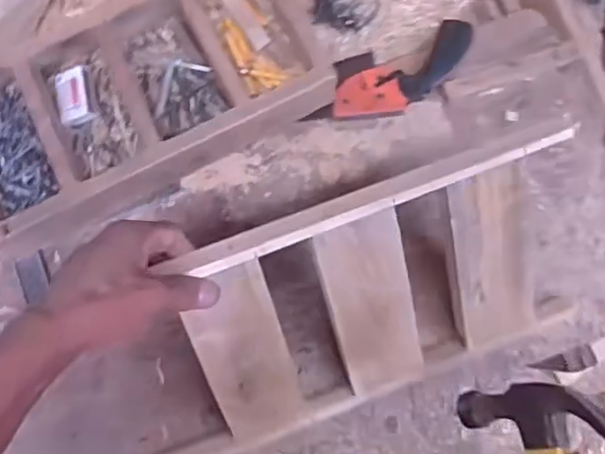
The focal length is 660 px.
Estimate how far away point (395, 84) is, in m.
0.720
